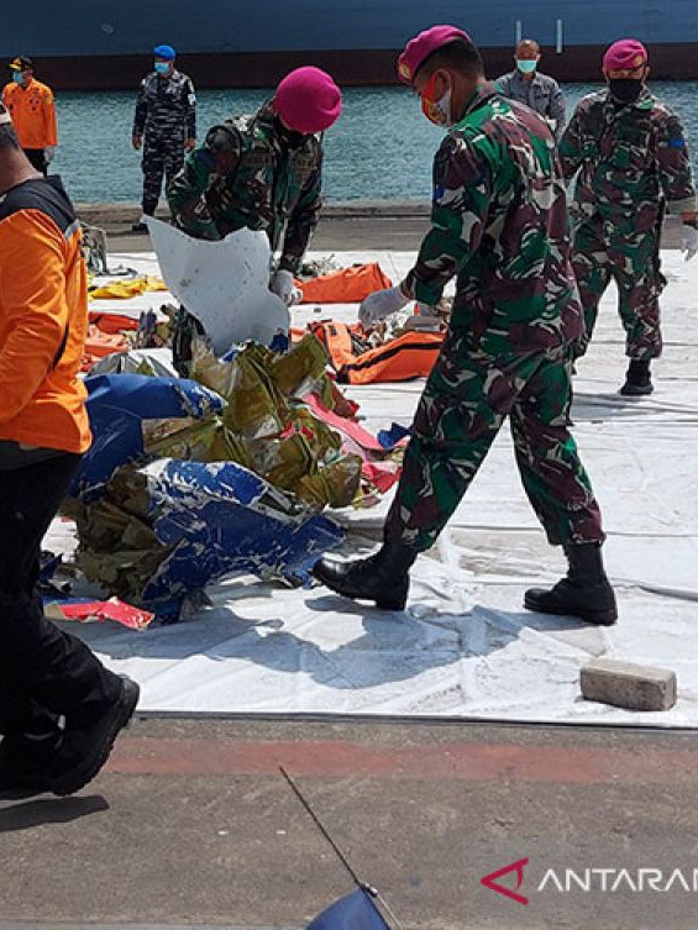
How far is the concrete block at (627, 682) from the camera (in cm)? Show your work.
Edge pixels: (578, 678), (677, 695)
Actual span ≈ 28.2 cm
Span in the image = √((677 - 578)² + (695 - 678)²) = 100 px
Focal length ≈ 1700 px
Depth = focal length · actual span / span in the image = 1700 · 28.2 / 100 = 479.4 cm
